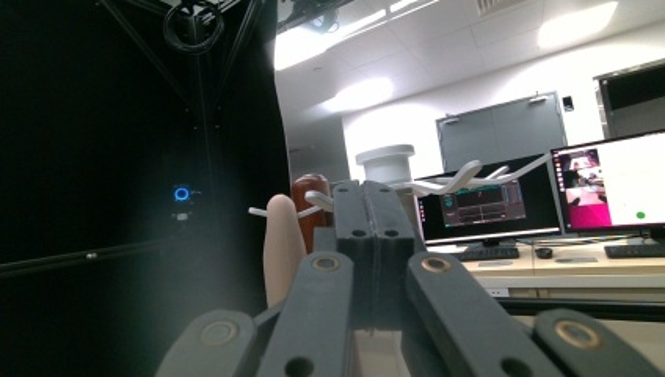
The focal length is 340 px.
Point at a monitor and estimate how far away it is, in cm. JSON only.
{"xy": [607, 170], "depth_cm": 129.7}
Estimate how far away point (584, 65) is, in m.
3.475
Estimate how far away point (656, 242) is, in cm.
123.9
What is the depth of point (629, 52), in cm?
329.7
